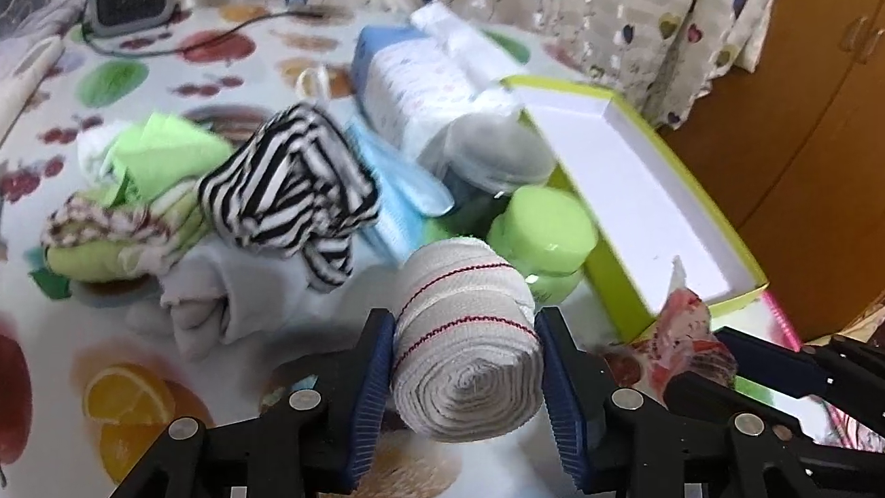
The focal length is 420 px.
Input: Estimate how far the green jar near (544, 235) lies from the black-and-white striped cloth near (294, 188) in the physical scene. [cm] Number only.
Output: 12.1
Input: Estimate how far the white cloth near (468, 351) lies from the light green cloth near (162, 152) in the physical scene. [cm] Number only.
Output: 16.4
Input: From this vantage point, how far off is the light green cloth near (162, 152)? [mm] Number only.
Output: 158
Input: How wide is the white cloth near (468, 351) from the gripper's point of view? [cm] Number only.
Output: 3.9
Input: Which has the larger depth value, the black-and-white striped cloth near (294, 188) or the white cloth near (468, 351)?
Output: black-and-white striped cloth
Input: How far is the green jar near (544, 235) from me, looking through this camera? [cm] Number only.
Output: 20.6
